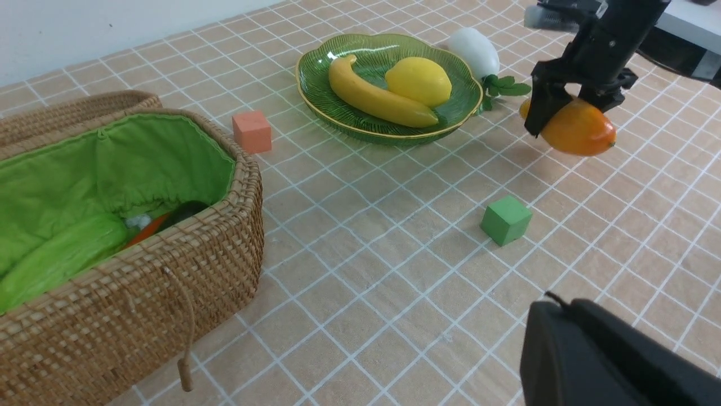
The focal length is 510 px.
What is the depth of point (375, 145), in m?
0.67
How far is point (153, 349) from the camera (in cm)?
40.3
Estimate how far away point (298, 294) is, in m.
0.49
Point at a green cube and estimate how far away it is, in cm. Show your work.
Location: (507, 217)
Endpoints: (490, 237), (521, 203)
Apparent size = sqrt((521 - 490)^2 + (237 - 203)^2) = 46 px
Real size ≈ 5.0 cm
Distance from the camera = focal length * real size / apparent size = 510 * 5.0 / 46 = 55.4 cm
